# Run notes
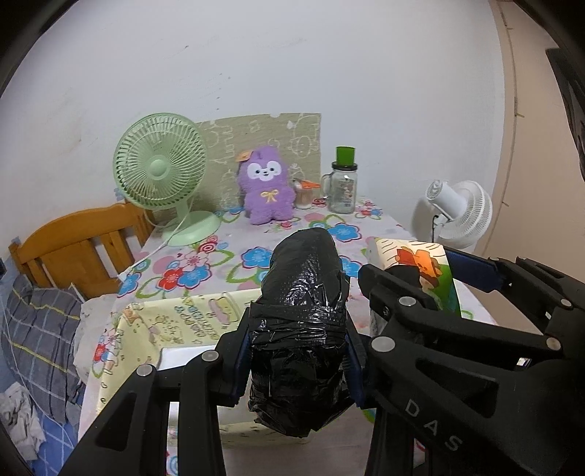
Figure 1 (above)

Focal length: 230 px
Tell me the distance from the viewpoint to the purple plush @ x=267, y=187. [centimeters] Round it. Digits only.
56
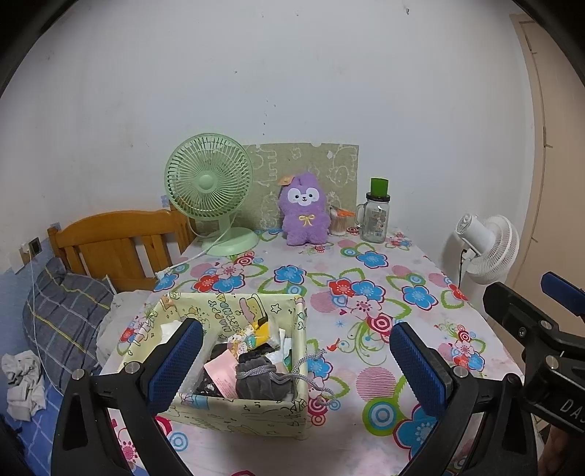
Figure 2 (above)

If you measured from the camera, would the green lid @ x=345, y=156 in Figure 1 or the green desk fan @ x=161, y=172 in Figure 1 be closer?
green desk fan
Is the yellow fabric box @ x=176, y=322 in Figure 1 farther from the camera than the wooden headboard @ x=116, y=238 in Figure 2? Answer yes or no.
No
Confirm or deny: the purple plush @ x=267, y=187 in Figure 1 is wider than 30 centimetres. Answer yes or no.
No
